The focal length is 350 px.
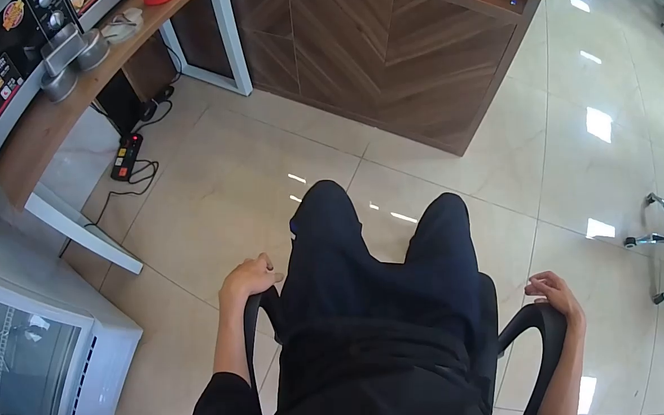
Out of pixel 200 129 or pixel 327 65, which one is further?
pixel 200 129

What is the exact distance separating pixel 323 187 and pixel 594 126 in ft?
5.181

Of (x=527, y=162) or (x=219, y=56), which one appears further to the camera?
(x=219, y=56)

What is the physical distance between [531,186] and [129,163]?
1.847 metres

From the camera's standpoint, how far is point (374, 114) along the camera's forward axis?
4.583 ft

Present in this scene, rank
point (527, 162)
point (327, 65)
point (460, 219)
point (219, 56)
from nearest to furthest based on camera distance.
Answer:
point (460, 219) → point (327, 65) → point (527, 162) → point (219, 56)

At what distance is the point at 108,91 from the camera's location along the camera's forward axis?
1324mm

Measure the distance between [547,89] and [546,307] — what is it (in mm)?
1549

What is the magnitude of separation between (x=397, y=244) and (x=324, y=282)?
0.642 metres

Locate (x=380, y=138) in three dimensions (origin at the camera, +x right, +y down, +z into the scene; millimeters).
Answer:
(211, -298, 1467)

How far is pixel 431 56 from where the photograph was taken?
3.318 ft

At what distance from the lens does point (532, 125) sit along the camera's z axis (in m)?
1.450

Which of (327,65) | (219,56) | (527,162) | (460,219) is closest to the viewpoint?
(460,219)

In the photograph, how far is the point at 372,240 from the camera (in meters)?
1.226

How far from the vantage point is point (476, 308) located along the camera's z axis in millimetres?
622

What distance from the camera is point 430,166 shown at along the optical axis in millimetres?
1412

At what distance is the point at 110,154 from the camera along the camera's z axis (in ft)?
4.761

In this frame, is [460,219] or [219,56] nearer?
[460,219]

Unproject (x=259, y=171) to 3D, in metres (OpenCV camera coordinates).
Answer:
(-0.301, -0.144, 1.411)

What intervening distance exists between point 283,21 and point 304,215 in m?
0.799

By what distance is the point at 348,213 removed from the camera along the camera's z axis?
789 millimetres

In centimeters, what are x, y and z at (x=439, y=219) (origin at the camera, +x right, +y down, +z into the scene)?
(24.2, 3.0, 75.8)

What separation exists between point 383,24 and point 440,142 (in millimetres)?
581
